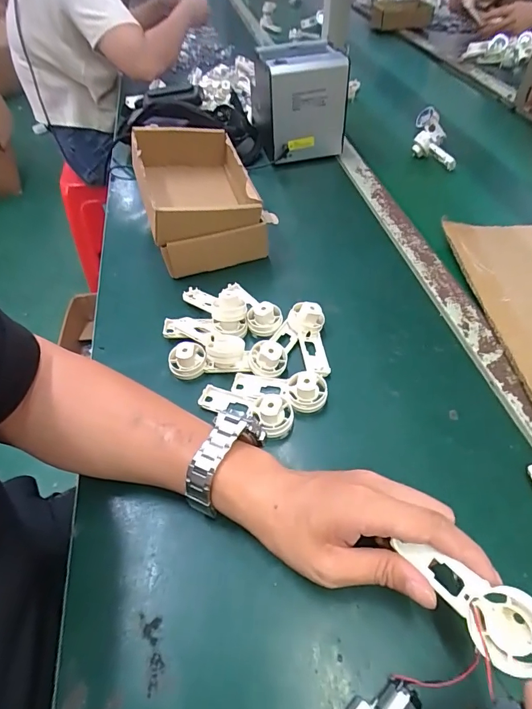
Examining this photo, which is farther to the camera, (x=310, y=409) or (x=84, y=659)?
(x=310, y=409)

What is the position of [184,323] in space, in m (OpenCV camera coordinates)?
(-0.091, -0.035, 0.455)

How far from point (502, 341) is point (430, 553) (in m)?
0.28

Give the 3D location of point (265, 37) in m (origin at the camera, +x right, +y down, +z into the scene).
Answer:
(-0.001, -1.055, 1.365)

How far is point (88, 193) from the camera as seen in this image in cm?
125.8

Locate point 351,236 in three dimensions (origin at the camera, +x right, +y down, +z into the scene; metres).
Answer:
(0.123, -0.169, 0.586)

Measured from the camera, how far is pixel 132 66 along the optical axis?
917 millimetres

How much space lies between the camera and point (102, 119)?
107.1 cm

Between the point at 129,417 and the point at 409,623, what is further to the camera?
the point at 129,417

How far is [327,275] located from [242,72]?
0.66 meters

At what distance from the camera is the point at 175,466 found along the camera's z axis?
31.3 cm

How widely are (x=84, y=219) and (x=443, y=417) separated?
4.297ft

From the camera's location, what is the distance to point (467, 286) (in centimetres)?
50.0

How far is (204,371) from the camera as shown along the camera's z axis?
1.407 ft

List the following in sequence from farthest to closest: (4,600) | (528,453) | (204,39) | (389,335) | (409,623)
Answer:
(204,39), (389,335), (528,453), (4,600), (409,623)

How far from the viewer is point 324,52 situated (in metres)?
0.64

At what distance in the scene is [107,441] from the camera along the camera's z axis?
1.080ft

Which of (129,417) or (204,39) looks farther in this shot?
(204,39)

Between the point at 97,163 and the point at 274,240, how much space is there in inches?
33.41

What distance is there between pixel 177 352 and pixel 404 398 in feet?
0.76

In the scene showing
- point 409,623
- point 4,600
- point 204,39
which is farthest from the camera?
point 204,39

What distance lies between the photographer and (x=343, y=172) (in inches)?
27.40

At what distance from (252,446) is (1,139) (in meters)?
2.22
